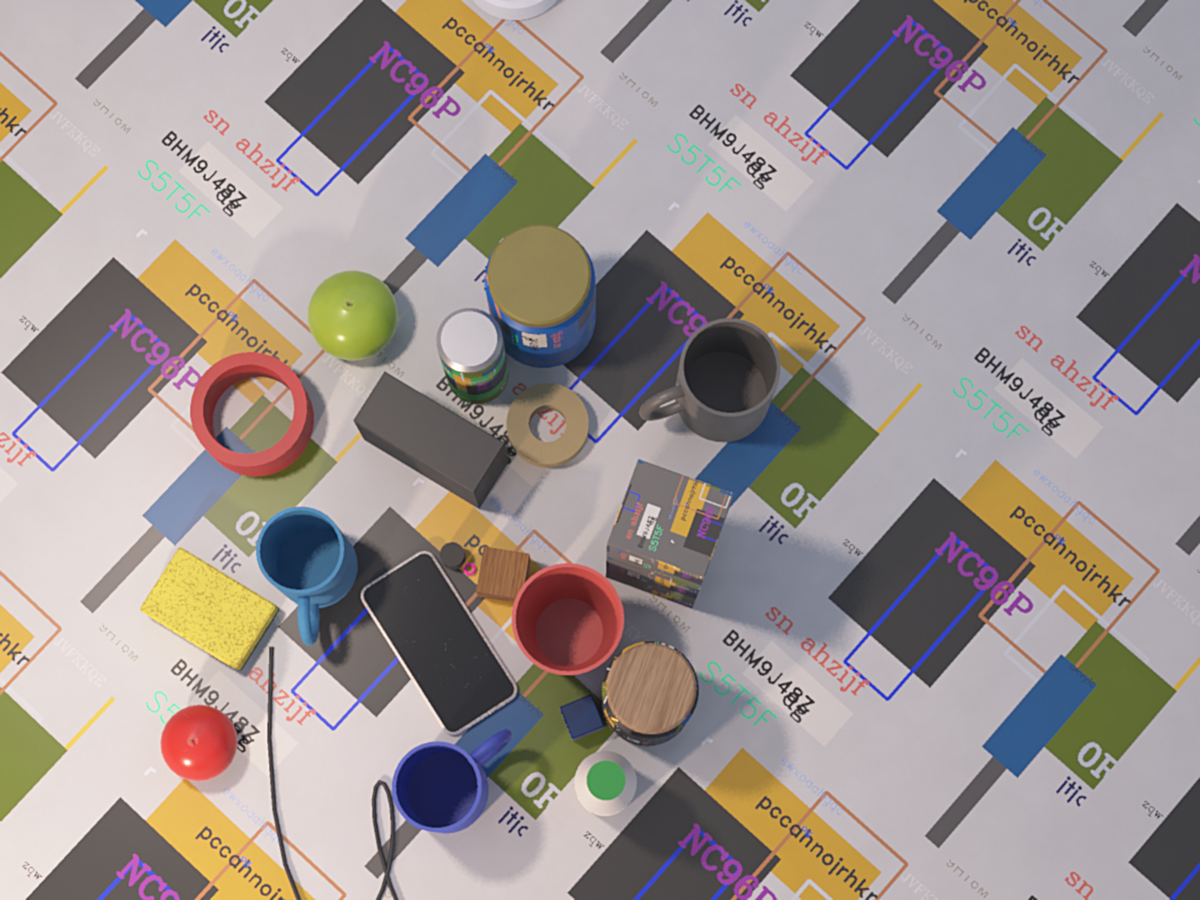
How far apart are the spot at pixel (585, 174) and the jar at (542, 295) in real space, point to point? Answer in a sentence.

The vector from the spot at pixel (585, 174) to the jar at (542, 295) has a length of 21 cm.

Estimate how far from the lens the box at (432, 440) is. Answer in a sentence.

The box at (432, 440) sits 177 cm from the camera.

Tell me the distance between the camera and the jar at (542, 295). Answer in a sentence.

From the lens, the jar at (542, 295) is about 173 cm away.

i need the depth for the mug at (444, 784)
Answer in a sentence.

Looking through the camera, the mug at (444, 784) is about 180 cm away.

is the cap at (452, 555) closer than 120 cm to the camera
Return a boolean.

False

Quick one: depth of the spot at pixel (363, 521)? Answer in a sentence.

The range from the camera to the spot at pixel (363, 521) is 185 cm.

Find the distance between the spot at pixel (687, 538) and the camera. Answer in a sentence.

Looking through the camera, the spot at pixel (687, 538) is about 164 cm away.

Check whether the distance from the camera to the spot at pixel (1169, 785) is below 300 cm. Return a boolean.

True

